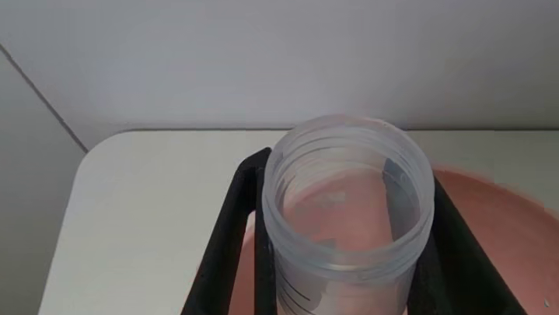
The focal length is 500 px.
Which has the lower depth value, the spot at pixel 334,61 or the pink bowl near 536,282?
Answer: The pink bowl near 536,282, I think.
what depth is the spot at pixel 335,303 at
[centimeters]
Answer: Around 9.7 centimeters.
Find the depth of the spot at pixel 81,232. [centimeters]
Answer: That's 27.5 centimeters.
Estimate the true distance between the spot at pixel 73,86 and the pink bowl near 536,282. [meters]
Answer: Estimated: 0.235 meters.
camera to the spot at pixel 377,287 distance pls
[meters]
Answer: It's 0.094 meters away.
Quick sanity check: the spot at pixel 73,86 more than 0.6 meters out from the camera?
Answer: No
